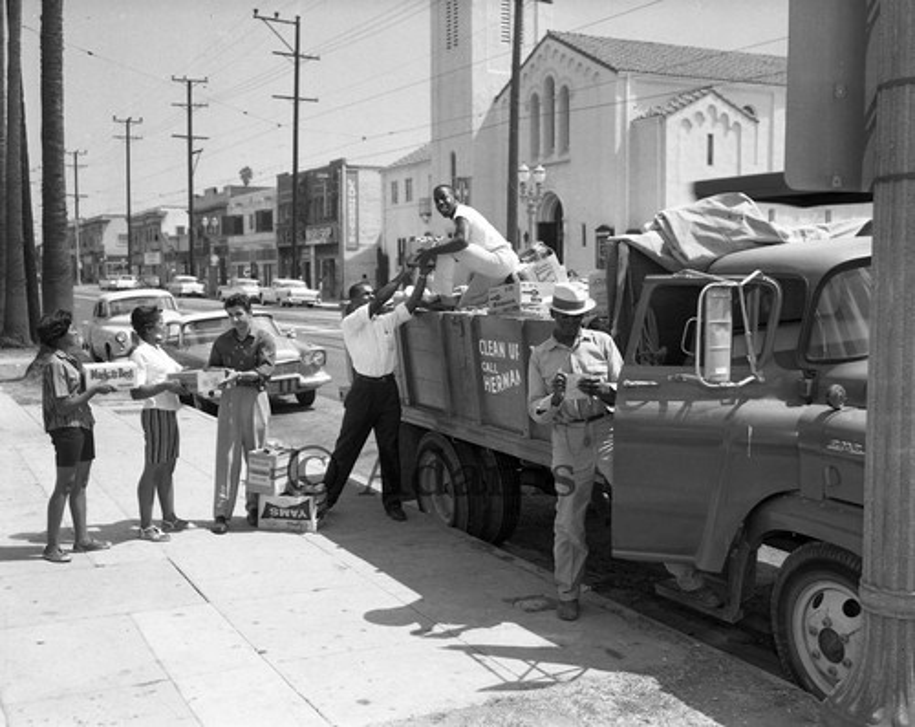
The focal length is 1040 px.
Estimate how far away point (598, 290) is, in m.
6.982
